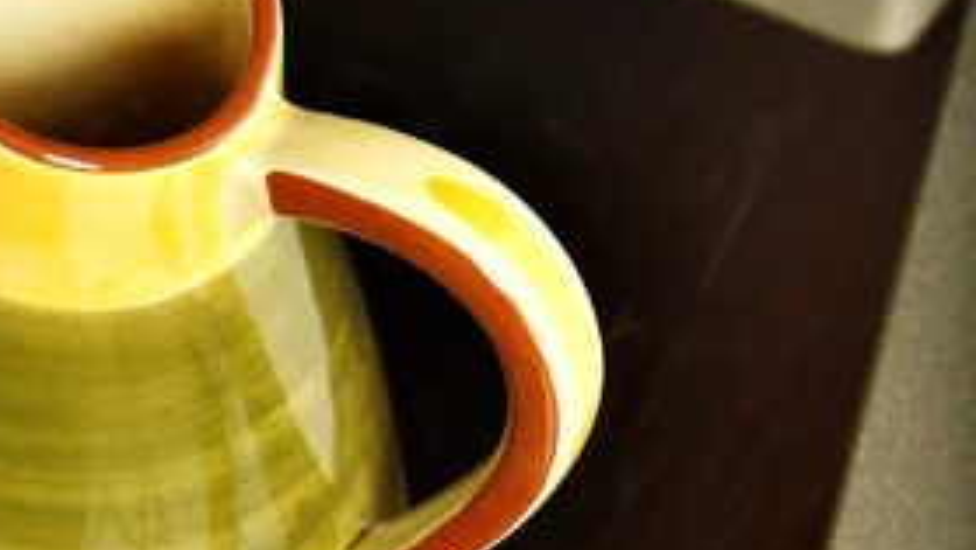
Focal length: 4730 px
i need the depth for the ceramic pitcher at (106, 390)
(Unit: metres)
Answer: About 0.916 m.
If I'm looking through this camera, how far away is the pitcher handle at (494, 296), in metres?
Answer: About 0.895 m.
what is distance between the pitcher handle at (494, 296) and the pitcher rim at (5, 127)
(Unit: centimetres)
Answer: About 9.8 cm.
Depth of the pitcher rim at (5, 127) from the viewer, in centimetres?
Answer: About 88.3 cm.
